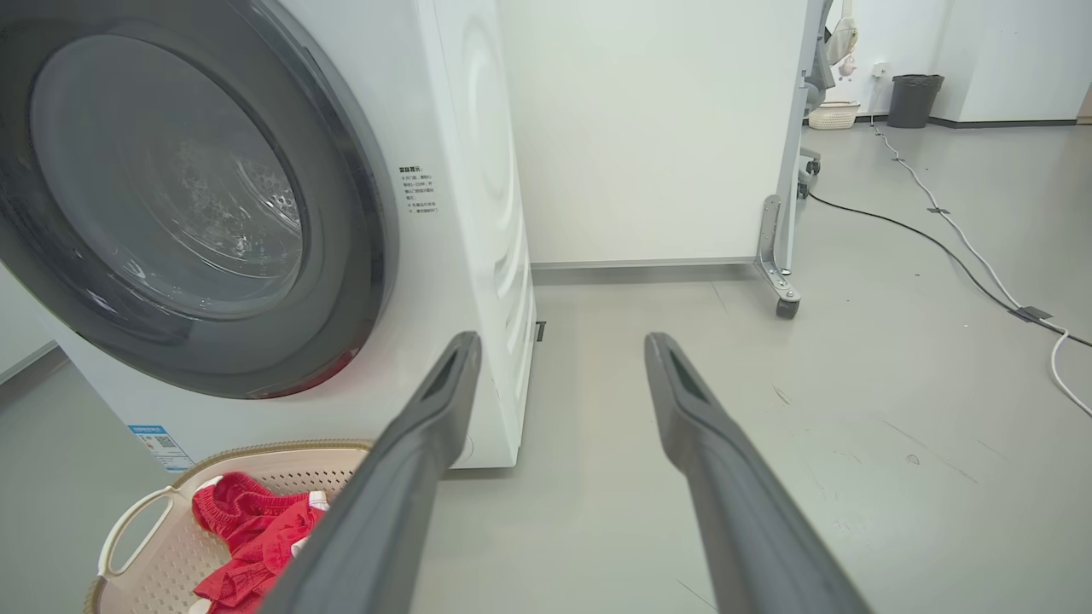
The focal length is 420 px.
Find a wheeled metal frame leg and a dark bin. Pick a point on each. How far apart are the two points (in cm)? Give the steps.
Wheeled metal frame leg: pixel (771, 207), depth ≈ 94.1 cm
Dark bin: pixel (915, 86), depth ≈ 225.7 cm
Difference across the image ≈ 185.4 cm
Depth difference = 225.7 - 94.1 = 131.6 cm
Distance = sqrt(difference across the image^2 + depth difference^2) = sqrt(185.4^2 + 131.6^2) = 227.4 cm
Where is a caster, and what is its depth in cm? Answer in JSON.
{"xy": [787, 308], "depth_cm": 89.8}
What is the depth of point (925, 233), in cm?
120.7
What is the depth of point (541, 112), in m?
0.886
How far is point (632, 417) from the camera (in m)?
0.710
